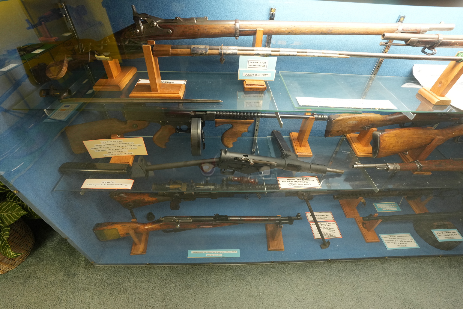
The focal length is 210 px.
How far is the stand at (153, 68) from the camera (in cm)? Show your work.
Edge pixels: (153, 40), (153, 98)
Actual size ≈ 15.4 cm
Size in the image = 98 − 40 = 58 px
Distance from the camera = focal length × actual size ÷ size in the image = 210 × 15.4 ÷ 58 = 55.8 cm
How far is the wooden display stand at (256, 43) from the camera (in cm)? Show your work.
Edge pixels: (257, 28), (260, 91)
Actual size ≈ 19.7 cm
Size in the image = √((260 − 257)² + (91 − 28)²) = 63 px
Distance from the camera = focal length × actual size ÷ size in the image = 210 × 19.7 ÷ 63 = 65.7 cm
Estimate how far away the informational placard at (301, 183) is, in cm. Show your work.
Edge pixels: (278, 183), (319, 182)
Actual size ≈ 15.2 cm
Size in the image = √((319 − 278)² + (183 − 182)²) = 41 px
Distance from the camera = focal length × actual size ÷ size in the image = 210 × 15.2 ÷ 41 = 77.9 cm
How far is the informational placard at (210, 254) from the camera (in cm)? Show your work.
Edge pixels: (187, 253), (239, 253)
Actual size ≈ 26.0 cm
Size in the image = 239 − 187 = 52 px
Distance from the camera = focal length × actual size ÷ size in the image = 210 × 26.0 ÷ 52 = 105.0 cm
